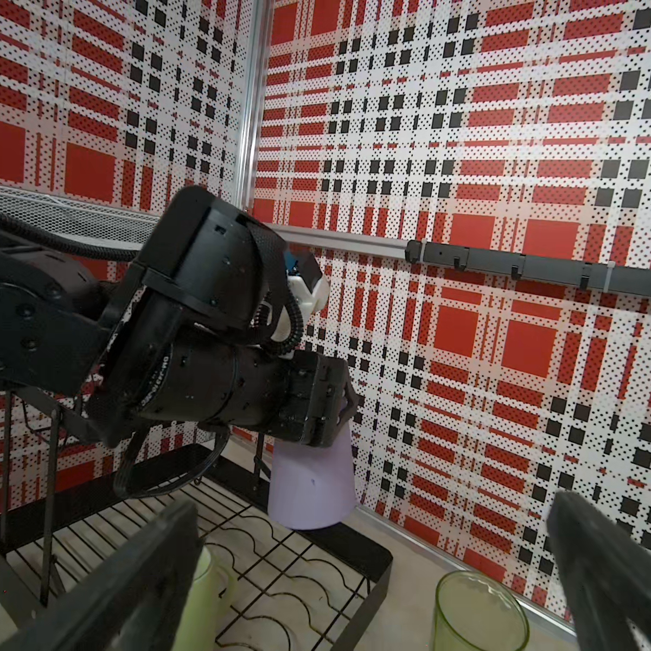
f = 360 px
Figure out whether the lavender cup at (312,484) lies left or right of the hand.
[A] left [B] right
A

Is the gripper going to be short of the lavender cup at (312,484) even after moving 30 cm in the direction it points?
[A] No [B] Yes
A

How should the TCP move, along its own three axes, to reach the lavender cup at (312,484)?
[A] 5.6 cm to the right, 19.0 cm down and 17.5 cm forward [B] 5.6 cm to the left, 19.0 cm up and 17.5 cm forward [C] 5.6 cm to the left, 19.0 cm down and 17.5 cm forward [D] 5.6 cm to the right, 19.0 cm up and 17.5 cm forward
C

